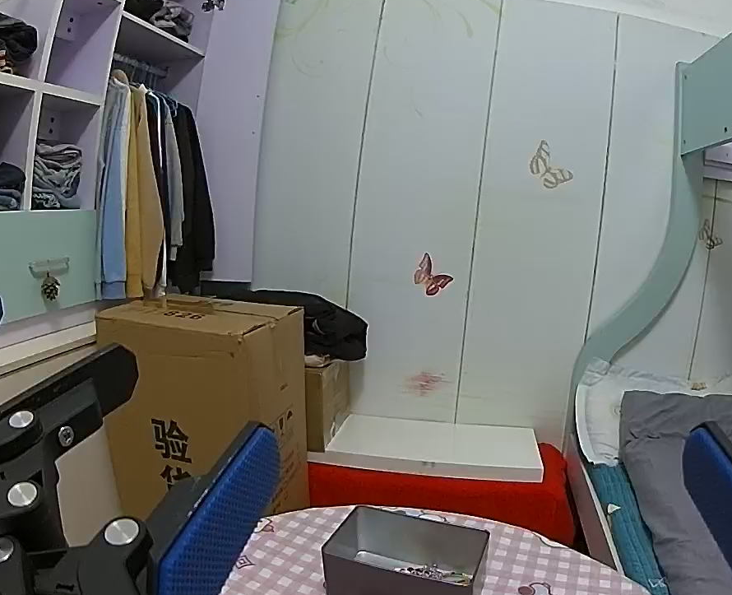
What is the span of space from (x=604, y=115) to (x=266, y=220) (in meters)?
1.158

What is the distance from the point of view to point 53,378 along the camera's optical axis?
120 mm

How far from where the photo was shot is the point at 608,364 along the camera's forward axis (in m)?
1.481

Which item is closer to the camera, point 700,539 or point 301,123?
point 700,539

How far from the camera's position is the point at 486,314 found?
5.192 feet

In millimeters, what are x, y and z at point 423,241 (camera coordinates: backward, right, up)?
(-1595, 179, 176)

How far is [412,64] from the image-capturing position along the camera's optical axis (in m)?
1.521

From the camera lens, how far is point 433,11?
1.480m

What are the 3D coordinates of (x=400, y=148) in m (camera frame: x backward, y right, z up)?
(-1.568, 0.101, 0.469)

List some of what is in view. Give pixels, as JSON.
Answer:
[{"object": "jewelry", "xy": [431, 569]}]

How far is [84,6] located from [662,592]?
6.256ft

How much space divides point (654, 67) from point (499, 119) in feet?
1.825

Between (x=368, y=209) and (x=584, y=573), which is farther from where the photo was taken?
(x=368, y=209)

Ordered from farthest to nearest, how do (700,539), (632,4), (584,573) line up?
(632,4), (700,539), (584,573)

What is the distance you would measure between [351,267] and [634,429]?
3.274ft

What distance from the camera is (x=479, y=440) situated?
1520mm

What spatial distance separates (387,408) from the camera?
67.04 inches

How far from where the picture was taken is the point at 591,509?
1.116m
